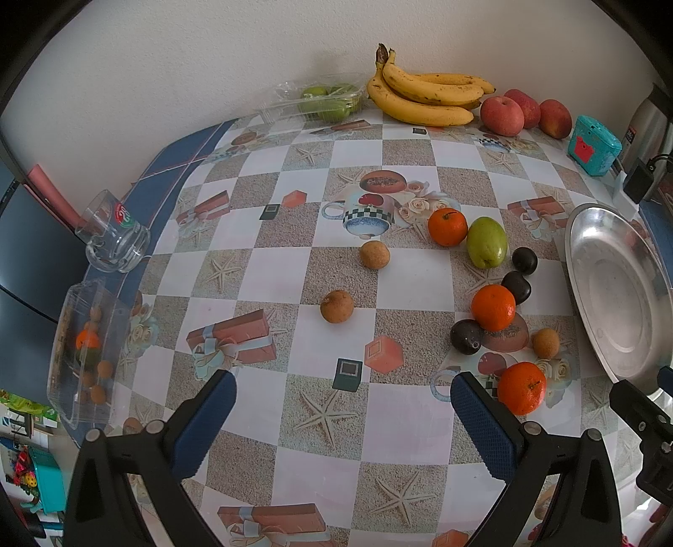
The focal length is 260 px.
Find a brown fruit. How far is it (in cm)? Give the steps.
Pixel: (337, 306)
Edge pixels: (322, 315), (351, 298)
Apparent span = sqrt((351 - 322)^2 + (315 - 298)^2) = 34 px
Physical span ≈ 2.6 cm
Depth = focal length * physical span / apparent span = 260 * 2.6 / 34 = 19.9 cm
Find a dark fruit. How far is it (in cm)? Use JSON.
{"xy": [524, 259], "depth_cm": 18.9}
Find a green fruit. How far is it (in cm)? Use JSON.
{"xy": [487, 240], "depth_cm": 18.6}
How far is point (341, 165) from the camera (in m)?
0.297
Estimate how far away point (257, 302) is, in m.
0.234
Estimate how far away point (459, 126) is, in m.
0.311
